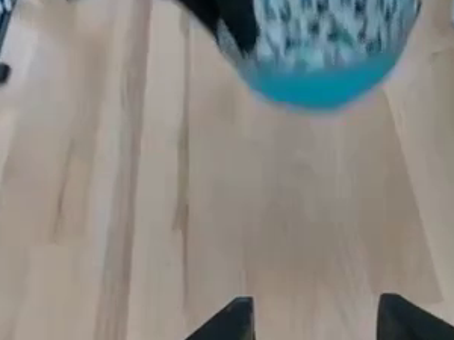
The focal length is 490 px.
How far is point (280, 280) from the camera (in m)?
0.375
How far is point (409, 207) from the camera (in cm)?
38.8
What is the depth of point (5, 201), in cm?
45.7
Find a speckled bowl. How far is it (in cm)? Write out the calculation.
Position in the image: (338, 15)
Endpoints: (218, 39), (406, 39)
Apparent size = 406 - 218 = 188 px
True size ≈ 11.2 cm
Depth = focal length · true size / apparent size = 490 · 11.2 / 188 = 29.2 cm
